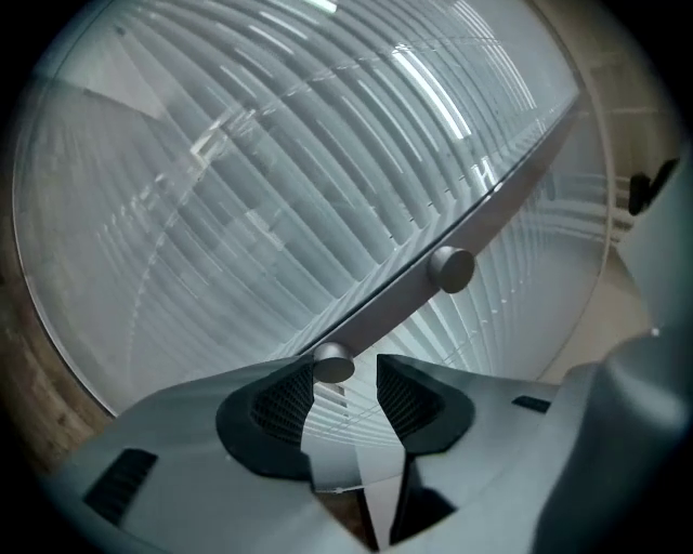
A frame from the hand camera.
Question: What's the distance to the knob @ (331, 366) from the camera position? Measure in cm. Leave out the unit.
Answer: 10.9

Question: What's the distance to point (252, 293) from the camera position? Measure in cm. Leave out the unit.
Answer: 12.1

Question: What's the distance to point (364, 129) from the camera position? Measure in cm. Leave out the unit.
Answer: 9.5

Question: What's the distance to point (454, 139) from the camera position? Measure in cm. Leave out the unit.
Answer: 10.4

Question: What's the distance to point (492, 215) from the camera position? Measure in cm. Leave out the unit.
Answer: 9.6

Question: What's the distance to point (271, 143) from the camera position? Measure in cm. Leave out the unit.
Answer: 8.8

